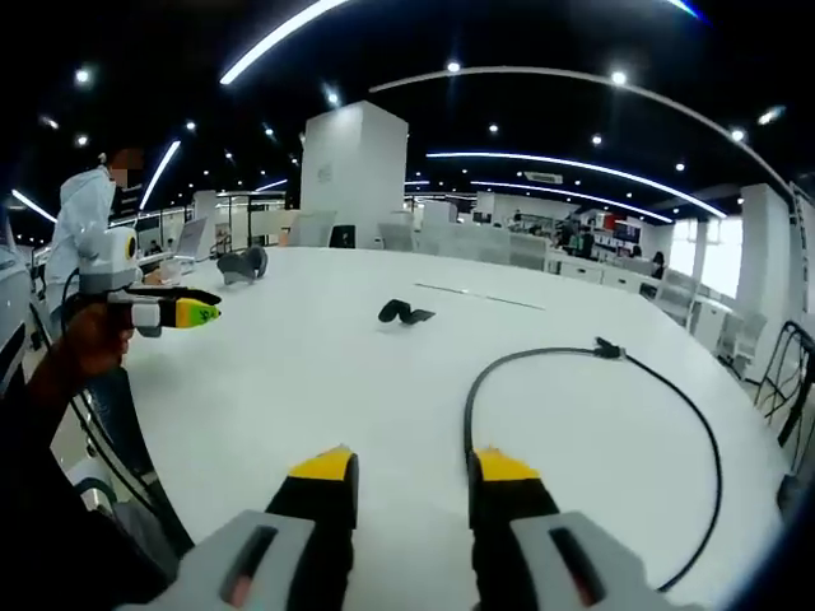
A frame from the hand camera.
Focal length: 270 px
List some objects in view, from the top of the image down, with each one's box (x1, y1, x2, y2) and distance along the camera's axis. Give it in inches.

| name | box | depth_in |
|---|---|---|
| office chair | [288, 211, 336, 247] | 66.9 |
| laptop | [174, 218, 206, 262] | 34.8 |
| office chair | [378, 223, 415, 252] | 111.2 |
| office chair | [462, 225, 511, 265] | 48.8 |
| office chair | [509, 233, 548, 271] | 83.9 |
| white cabinet | [560, 262, 602, 284] | 78.3 |
| white cabinet | [602, 269, 642, 294] | 71.9 |
| small black bent object | [378, 299, 436, 326] | 14.2 |

